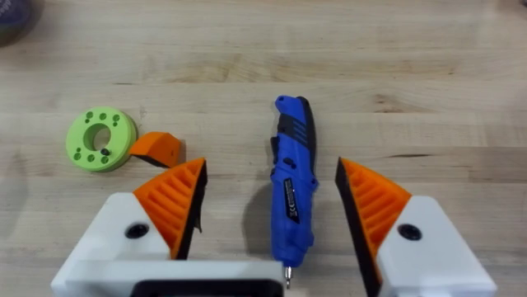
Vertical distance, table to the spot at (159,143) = 57mm
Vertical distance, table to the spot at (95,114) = 21mm
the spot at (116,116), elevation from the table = 18mm
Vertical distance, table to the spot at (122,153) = 21mm
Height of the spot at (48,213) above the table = 0mm
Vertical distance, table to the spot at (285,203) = 74mm
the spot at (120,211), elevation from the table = 285mm
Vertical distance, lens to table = 385mm
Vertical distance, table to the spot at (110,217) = 287mm
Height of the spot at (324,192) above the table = 0mm
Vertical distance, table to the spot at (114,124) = 20mm
